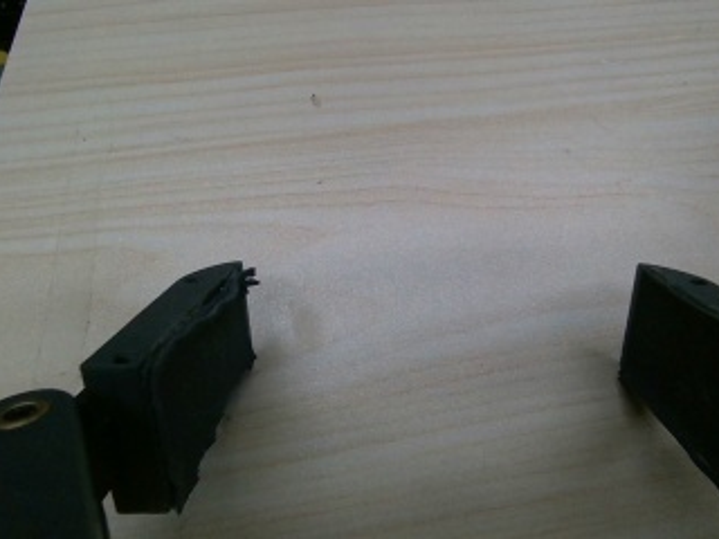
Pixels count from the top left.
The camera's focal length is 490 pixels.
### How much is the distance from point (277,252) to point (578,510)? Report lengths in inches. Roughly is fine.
3in

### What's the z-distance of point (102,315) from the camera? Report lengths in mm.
115mm

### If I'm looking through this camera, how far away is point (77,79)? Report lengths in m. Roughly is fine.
0.15m

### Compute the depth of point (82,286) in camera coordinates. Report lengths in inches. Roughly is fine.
5in

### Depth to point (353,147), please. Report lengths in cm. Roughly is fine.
13cm

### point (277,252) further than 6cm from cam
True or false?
true

